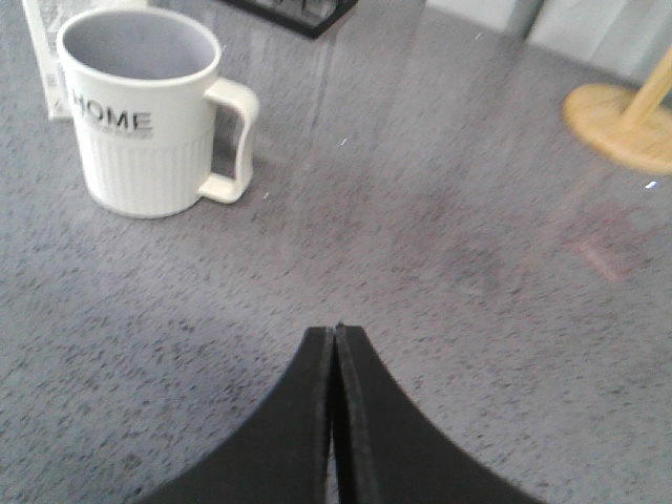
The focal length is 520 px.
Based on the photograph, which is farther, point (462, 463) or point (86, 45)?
point (86, 45)

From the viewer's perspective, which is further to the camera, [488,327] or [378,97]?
[378,97]

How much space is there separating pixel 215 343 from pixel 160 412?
44 millimetres

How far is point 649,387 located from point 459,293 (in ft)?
0.41

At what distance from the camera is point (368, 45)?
21.19 inches

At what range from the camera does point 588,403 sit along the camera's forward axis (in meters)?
0.30

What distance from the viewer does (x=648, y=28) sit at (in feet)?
1.93

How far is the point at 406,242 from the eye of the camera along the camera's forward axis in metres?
0.35

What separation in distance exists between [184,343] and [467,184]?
0.832 ft

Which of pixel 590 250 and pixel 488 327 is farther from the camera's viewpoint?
pixel 590 250

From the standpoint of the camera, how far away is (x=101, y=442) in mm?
229

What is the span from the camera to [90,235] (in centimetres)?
30.4

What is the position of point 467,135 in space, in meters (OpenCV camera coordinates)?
(0.120, -0.092, 0.460)

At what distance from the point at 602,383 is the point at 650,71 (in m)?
0.47

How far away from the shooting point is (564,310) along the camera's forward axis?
1.119 ft

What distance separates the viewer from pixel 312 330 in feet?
0.36

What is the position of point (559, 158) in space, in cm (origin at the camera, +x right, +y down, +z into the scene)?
(20.3, -7.3, 46.6)

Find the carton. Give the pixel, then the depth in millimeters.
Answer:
[47, 42], 326 millimeters
